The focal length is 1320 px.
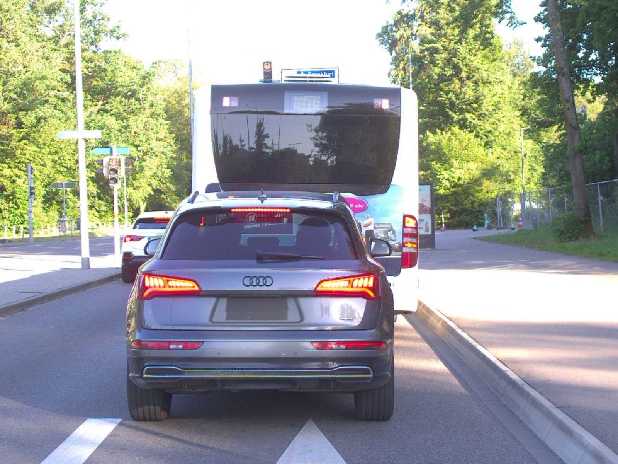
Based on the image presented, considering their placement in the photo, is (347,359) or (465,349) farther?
(465,349)

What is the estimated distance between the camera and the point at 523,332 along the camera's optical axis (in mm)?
14188

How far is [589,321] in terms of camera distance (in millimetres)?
15196

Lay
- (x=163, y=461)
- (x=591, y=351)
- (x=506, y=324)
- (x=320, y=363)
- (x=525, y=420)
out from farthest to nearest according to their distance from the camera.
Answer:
(x=506, y=324) → (x=591, y=351) → (x=525, y=420) → (x=320, y=363) → (x=163, y=461)

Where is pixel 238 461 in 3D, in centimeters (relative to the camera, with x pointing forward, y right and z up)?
(817, -44, -141)

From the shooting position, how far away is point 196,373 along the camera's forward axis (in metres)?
8.62

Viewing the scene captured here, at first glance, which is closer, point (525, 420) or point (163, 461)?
point (163, 461)

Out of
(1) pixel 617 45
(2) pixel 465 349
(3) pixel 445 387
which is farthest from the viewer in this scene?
(1) pixel 617 45

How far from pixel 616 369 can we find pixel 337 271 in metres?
3.20

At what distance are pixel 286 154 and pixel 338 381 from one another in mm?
6147

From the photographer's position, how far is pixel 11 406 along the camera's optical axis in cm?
1022

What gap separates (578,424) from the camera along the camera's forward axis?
8.38 meters

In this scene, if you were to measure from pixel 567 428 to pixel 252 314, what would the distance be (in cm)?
213

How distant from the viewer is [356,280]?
29.1ft

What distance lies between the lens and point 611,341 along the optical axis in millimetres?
12892

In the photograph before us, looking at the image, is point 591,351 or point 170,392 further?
point 591,351

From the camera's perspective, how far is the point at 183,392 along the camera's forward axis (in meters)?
9.26

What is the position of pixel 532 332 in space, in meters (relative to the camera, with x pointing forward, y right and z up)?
(14.14, 2.40, -1.07)

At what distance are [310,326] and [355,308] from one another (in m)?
0.34

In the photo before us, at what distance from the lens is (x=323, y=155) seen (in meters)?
14.5

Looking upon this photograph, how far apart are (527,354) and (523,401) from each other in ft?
7.53

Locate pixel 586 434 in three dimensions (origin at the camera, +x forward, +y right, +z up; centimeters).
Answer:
(805, 169, -122)

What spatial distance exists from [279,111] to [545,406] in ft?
20.1
